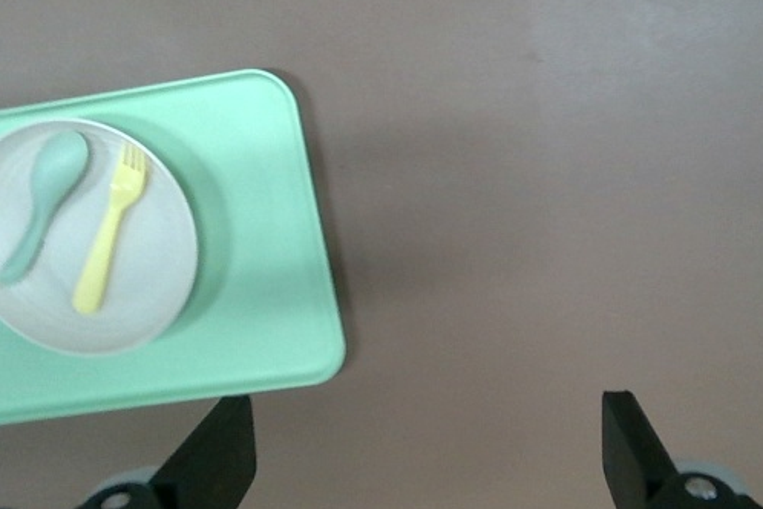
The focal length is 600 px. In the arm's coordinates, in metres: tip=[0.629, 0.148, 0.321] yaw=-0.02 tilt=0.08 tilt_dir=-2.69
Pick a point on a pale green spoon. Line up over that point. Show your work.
Pale green spoon: at (60, 161)
Where the gripper would land: (478, 200)
Error right in the image ≈ -0.330 m
Error up in the image ≈ 0.036 m
Image right, in the arm's axes = (cos(yaw), sin(yaw)) = (cos(-0.02), sin(-0.02)) = (1.000, -0.020)
Image up, in the arm's axes = (-sin(yaw), cos(yaw)) = (0.020, 1.000)
Move = error right × image right + error up × image up = -0.330 × (1.000, -0.020) + 0.036 × (0.020, 1.000) = (-0.329, 0.043) m
Goal = tip + move = (0.629, 0.148) + (-0.329, 0.043) = (0.300, 0.191) m
Length of the move = √((-0.329)² + 0.043²) = 0.332 m
Lined up before the move (within 0.02 m)? 0.332 ≥ 0.02, so no
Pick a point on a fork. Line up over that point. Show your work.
Fork: at (129, 180)
Where the gripper would land: (478, 200)
Error right in the image ≈ -0.283 m
Error up in the image ≈ 0.019 m
Image right, in the arm's axes = (cos(yaw), sin(yaw)) = (cos(-0.02), sin(-0.02)) = (1.000, -0.020)
Image up, in the arm's axes = (-sin(yaw), cos(yaw)) = (0.020, 1.000)
Move = error right × image right + error up × image up = -0.283 × (1.000, -0.020) + 0.019 × (0.020, 1.000) = (-0.283, 0.025) m
Goal = tip + move = (0.629, 0.148) + (-0.283, 0.025) = (0.346, 0.173) m
Length of the move = √((-0.283)² + 0.025²) = 0.284 m
Lined up before the move (within 0.02 m)? 0.284 ≥ 0.02, so no
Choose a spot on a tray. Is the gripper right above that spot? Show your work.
Tray: at (258, 328)
Where the gripper would land: (478, 200)
Error right in the image ≈ -0.189 m
Error up in the image ≈ -0.111 m
Image right, in the arm's axes = (cos(yaw), sin(yaw)) = (cos(-0.02), sin(-0.02)) = (1.000, -0.020)
Image up, in the arm's axes = (-sin(yaw), cos(yaw)) = (0.020, 1.000)
Move = error right × image right + error up × image up = -0.189 × (1.000, -0.020) + (-0.111) × (0.020, 1.000) = (-0.191, -0.107) m
Goal = tip + move = (0.629, 0.148) + (-0.191, -0.107) = (0.438, 0.041) m
Length of the move = √((-0.191)² + (-0.107)²) = 0.219 m
Lined up (within 0.02 m)? 0.219 ≥ 0.02, so no
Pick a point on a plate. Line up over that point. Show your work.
Plate: at (155, 253)
Where the gripper would land: (478, 200)
Error right in the image ≈ -0.271 m
Error up in the image ≈ -0.044 m
Image right, in the arm's axes = (cos(yaw), sin(yaw)) = (cos(-0.02), sin(-0.02)) = (1.000, -0.020)
Image up, in the arm's axes = (-sin(yaw), cos(yaw)) = (0.020, 1.000)
Move = error right × image right + error up × image up = -0.271 × (1.000, -0.020) + (-0.044) × (0.020, 1.000) = (-0.272, -0.039) m
Goal = tip + move = (0.629, 0.148) + (-0.272, -0.039) = (0.357, 0.109) m
Length of the move = √((-0.272)² + (-0.039)²) = 0.275 m
Lined up before the move (within 0.02 m)? 0.275 ≥ 0.02, so no
